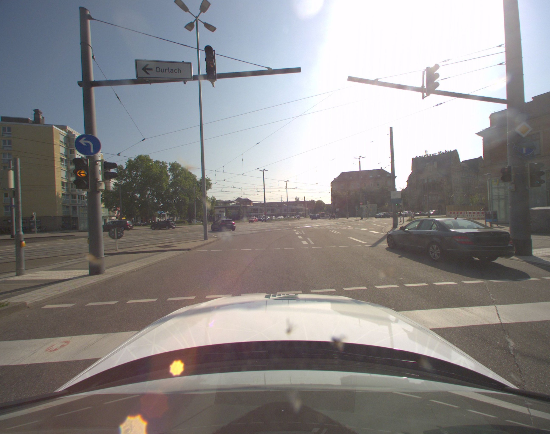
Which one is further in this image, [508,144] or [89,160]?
[508,144]

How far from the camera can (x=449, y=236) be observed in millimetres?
6127

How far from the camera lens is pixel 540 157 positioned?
21.9 metres

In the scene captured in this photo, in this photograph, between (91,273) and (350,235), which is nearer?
(91,273)

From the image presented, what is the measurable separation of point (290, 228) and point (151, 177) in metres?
46.4

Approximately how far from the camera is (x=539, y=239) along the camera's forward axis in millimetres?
9627

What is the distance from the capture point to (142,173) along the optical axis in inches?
2066

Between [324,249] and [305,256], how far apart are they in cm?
193

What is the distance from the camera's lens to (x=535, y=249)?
776 centimetres

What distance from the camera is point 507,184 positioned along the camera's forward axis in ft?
24.2

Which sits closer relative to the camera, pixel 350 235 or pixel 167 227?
pixel 350 235

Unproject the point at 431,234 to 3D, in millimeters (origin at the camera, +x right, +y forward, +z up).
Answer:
(5140, 6945, -616)

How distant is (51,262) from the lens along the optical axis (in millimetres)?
8113

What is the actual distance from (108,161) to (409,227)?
10569mm

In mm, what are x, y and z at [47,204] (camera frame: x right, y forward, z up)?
(-49900, 44369, 2469)

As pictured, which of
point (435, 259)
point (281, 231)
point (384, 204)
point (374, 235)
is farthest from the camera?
point (384, 204)

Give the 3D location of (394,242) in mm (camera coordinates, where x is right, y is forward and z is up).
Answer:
(5198, 9204, -1202)

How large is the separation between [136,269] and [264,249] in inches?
194

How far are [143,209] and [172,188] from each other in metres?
14.6

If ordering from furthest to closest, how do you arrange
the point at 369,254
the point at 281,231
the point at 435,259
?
the point at 281,231 > the point at 369,254 > the point at 435,259

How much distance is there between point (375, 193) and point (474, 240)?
76.9 m

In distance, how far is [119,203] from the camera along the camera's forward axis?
50.1m

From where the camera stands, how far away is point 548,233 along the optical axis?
11.0m
